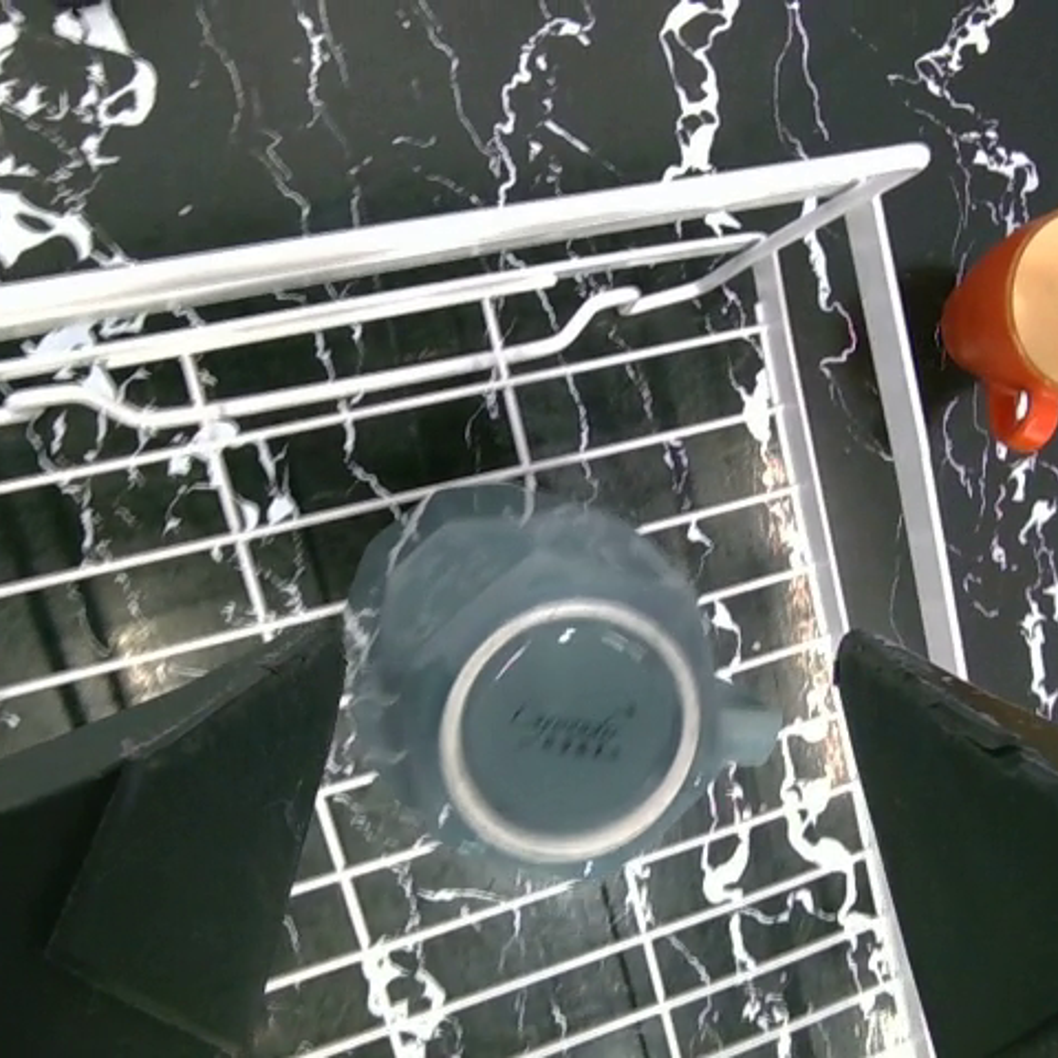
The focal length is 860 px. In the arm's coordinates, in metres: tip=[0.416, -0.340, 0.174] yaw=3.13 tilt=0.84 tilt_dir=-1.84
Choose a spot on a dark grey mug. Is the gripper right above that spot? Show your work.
Dark grey mug: pixel (541, 704)
Spot straight below the gripper: (590, 646)
Gap right in the image: about -0.009 m
Gap up in the image: about -0.010 m
Image right, in the arm's axes = (cos(yaw), sin(yaw)) = (cos(3.13), sin(3.13)) = (-1.000, 0.012)
Image up, in the arm's axes = (-sin(yaw), cos(yaw)) = (-0.012, -1.000)
Move = gap right * image right + gap up * image up = -0.009 * (-1.000, 0.012) + (-0.010) * (-0.012, -1.000) = (0.009, 0.010) m
Target = tip + move = (0.416, -0.340) + (0.009, 0.010) = (0.425, -0.330) m
Distance to move = sqrt(0.009^2 + 0.010^2) = 0.013 m
Lined up (within 0.02 m)? 0.013 < 0.02, so yes
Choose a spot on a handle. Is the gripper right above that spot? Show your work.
Handle: pixel (1026, 435)
Spot straight below the gripper: (590, 646)
Gap right in the image: about 0.185 m
Gap up in the image: about 0.047 m
Image right, in the arm's axes = (cos(yaw), sin(yaw)) = (cos(3.13), sin(3.13)) = (-1.000, 0.012)
Image up, in the arm's axes = (-sin(yaw), cos(yaw)) = (-0.012, -1.000)
Move = gap right * image right + gap up * image up = 0.185 * (-1.000, 0.012) + 0.047 * (-0.012, -1.000) = (-0.186, -0.045) m
Target = tip + move = (0.416, -0.340) + (-0.186, -0.045) = (0.230, -0.385) m
Distance to move = sqrt((-0.186)^2 + (-0.045)^2) = 0.191 m
Lined up (within 0.02 m)? 0.191 >= 0.02, so no
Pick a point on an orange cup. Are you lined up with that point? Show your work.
Orange cup: pixel (1054, 314)
Spot straight below the gripper: (590, 646)
Gap right in the image: about 0.188 m
Gap up in the image: about 0.088 m
Image right, in the arm's axes = (cos(yaw), sin(yaw)) = (cos(3.13), sin(3.13)) = (-1.000, 0.012)
Image up, in the arm's axes = (-sin(yaw), cos(yaw)) = (-0.012, -1.000)
Move = gap right * image right + gap up * image up = 0.188 * (-1.000, 0.012) + 0.088 * (-0.012, -1.000) = (-0.189, -0.086) m
Target = tip + move = (0.416, -0.340) + (-0.189, -0.086) = (0.227, -0.426) m
Distance to move = sqrt((-0.189)^2 + (-0.086)^2) = 0.208 m
Lined up (within 0.02 m)? 0.208 >= 0.02, so no
